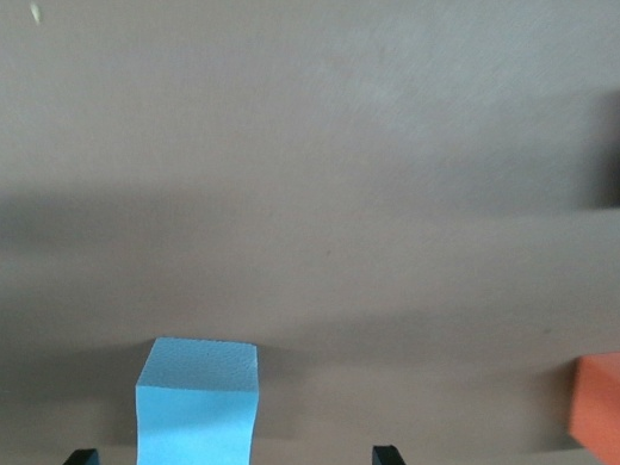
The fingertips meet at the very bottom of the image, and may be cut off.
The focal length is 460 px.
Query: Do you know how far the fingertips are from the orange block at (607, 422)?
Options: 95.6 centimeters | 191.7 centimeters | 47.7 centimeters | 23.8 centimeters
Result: 23.8 centimeters
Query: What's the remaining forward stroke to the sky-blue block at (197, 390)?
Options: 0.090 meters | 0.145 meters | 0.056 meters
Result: 0.056 meters
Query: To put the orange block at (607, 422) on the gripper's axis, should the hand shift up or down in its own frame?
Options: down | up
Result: down
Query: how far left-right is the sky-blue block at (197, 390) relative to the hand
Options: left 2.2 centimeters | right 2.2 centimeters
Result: left 2.2 centimeters
